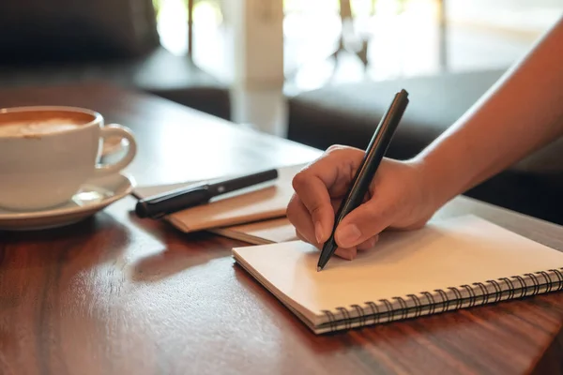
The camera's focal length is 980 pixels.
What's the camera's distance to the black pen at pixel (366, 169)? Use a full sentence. From the lens, the black pen at pixel (366, 169) is about 26 inches away.
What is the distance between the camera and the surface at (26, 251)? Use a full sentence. Relative to the camera, the surface at (26, 251) sits at a depth of 27 inches.
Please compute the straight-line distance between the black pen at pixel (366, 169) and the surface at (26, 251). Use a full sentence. Measured point to point, the black pen at pixel (366, 169) and the surface at (26, 251) are 10 inches apart.
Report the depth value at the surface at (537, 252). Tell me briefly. The camera depth at the surface at (537, 252) is 25 inches.
